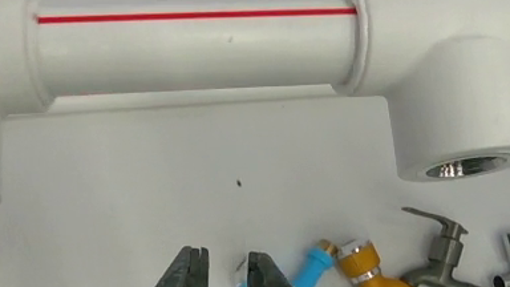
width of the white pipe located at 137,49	22 millimetres
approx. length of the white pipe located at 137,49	83 millimetres
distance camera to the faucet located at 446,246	518 millimetres
